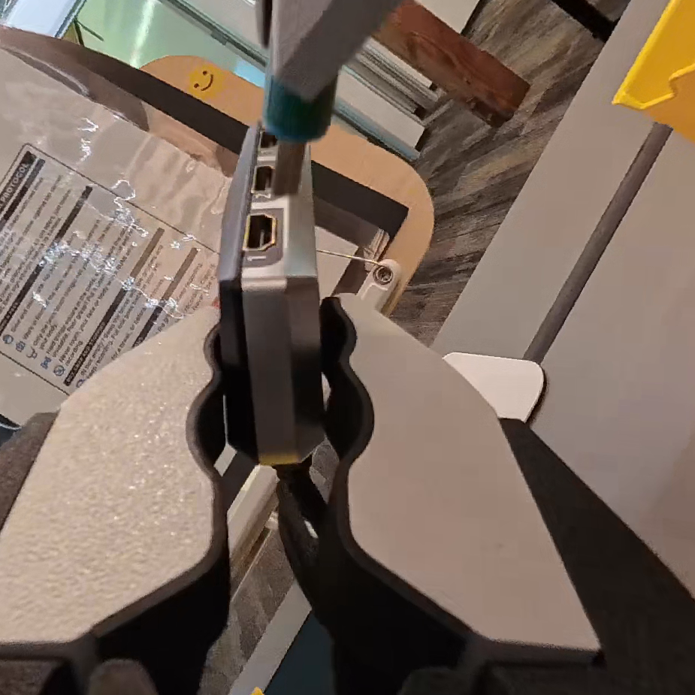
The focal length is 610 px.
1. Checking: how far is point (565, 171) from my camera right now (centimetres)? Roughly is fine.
57 cm
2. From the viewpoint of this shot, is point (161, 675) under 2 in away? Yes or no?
no
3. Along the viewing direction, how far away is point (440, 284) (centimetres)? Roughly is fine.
271 cm
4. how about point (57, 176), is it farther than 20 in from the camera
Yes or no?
no
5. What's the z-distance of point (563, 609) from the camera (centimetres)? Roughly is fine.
7 cm
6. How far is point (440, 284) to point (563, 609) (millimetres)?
2681 mm
